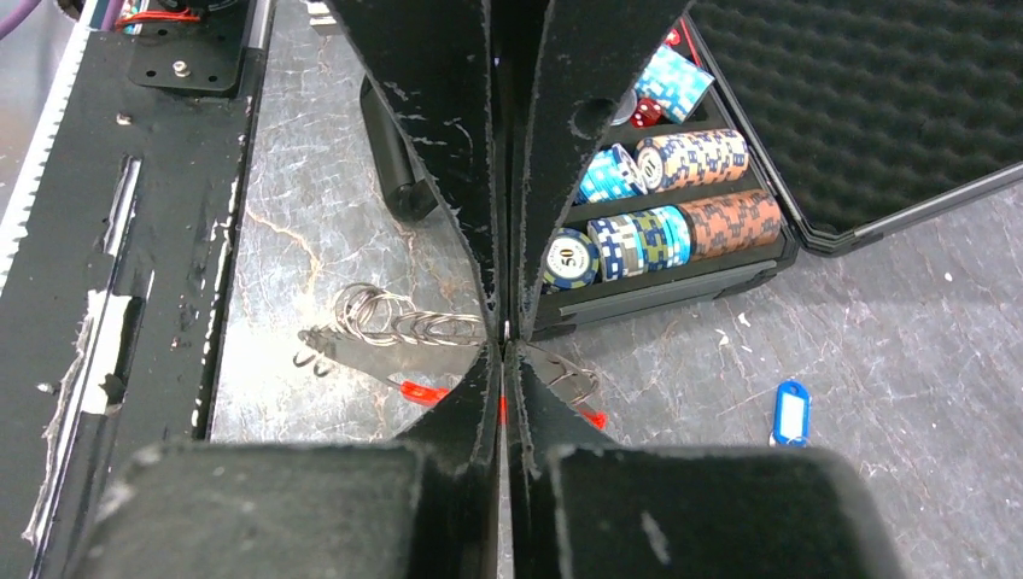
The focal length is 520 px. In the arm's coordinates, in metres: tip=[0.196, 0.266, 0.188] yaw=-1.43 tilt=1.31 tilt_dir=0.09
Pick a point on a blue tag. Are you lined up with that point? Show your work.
Blue tag: pixel (798, 433)
Spot straight below the gripper: (503, 349)
Gap right in the image: about 0.231 m
Gap up in the image: about 0.009 m, ignoring height (the point only appears below the landing spot because of the viewpoint)
Image right, in the arm's axes = (cos(yaw), sin(yaw)) = (cos(-1.43), sin(-1.43)) = (0.140, -0.990)
Image up, in the arm's axes = (-sin(yaw), cos(yaw)) = (0.990, 0.140)
Move = gap right * image right + gap up * image up = 0.231 * (0.140, -0.990) + 0.009 * (0.990, 0.140) = (0.041, -0.227) m
New position = tip + move = (0.196, 0.266) + (0.041, -0.227) = (0.237, 0.039) m
Distance to move = sqrt(0.041^2 + (-0.227)^2) = 0.231 m
Lined up (within 0.02 m)? 0.231 >= 0.02, so no
